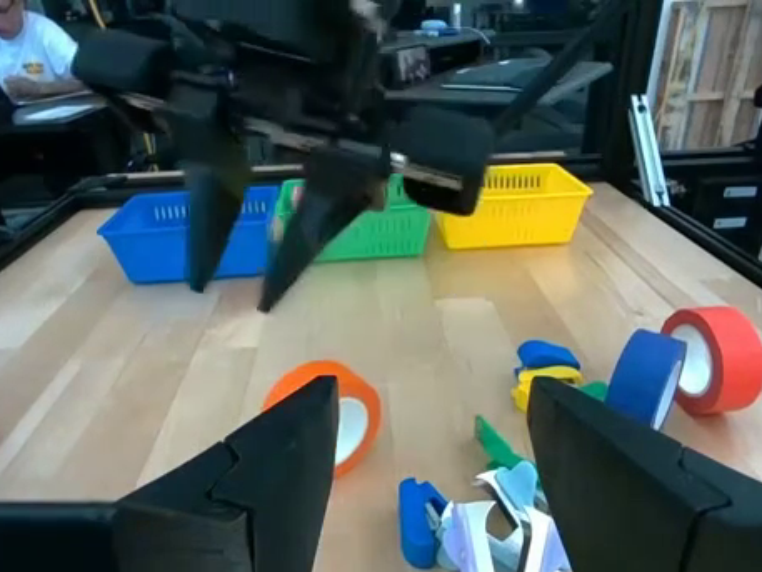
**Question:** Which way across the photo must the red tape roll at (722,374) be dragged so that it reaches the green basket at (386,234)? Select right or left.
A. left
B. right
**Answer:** A

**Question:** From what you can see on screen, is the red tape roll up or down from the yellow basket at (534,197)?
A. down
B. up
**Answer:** A

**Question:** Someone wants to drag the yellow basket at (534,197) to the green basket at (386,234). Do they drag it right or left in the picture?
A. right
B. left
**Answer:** B

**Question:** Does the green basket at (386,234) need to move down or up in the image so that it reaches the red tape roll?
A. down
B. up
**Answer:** A

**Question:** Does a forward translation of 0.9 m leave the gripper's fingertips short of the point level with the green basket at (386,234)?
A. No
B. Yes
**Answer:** A

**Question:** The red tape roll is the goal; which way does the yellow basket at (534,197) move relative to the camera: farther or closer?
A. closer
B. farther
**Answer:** A

